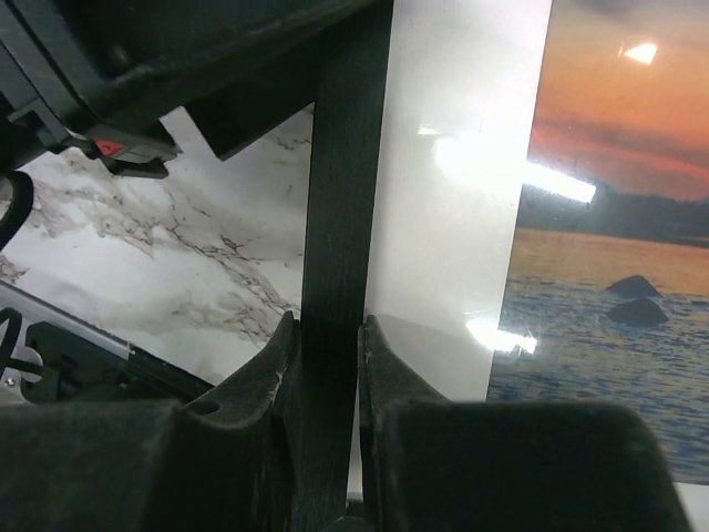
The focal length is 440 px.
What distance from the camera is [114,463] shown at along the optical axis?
0.032 meters

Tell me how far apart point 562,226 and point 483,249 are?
0.088ft

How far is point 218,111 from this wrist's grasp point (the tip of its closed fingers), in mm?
108

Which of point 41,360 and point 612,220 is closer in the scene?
point 612,220

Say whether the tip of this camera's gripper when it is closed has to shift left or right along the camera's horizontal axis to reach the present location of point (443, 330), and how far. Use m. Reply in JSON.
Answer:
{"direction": "right", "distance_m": 0.036}

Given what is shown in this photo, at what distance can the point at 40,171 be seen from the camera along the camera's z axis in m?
0.308

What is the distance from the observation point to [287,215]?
260 mm

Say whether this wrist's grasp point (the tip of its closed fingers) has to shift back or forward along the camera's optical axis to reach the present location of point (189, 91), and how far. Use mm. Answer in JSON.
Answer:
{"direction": "back", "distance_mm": 58}

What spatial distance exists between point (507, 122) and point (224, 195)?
187 mm

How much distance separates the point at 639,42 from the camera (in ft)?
0.418

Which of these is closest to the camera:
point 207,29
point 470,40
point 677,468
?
point 677,468

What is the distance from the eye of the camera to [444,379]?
6.29 inches

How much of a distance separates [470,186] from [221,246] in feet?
0.606

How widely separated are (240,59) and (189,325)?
241 millimetres

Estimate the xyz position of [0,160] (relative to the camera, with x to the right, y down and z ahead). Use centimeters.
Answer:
(-10.3, -3.2, 12.4)

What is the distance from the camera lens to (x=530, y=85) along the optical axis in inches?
5.21

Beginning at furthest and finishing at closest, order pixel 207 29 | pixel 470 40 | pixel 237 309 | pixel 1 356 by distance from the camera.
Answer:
pixel 1 356, pixel 237 309, pixel 470 40, pixel 207 29

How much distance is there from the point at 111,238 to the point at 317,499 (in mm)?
240

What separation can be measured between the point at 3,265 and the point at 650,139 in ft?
1.394

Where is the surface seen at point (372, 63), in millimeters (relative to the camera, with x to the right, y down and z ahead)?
(4, -62, 129)

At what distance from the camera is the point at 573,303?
0.152 m

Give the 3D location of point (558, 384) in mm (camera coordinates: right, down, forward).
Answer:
(75, 43, 161)

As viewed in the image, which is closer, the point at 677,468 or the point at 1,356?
the point at 677,468

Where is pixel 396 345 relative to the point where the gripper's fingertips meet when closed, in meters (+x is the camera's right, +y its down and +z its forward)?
(0.019, 0.008, 0.007)

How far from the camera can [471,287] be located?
15.1 cm

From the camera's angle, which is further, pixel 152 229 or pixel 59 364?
pixel 59 364

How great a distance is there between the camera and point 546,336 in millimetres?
156
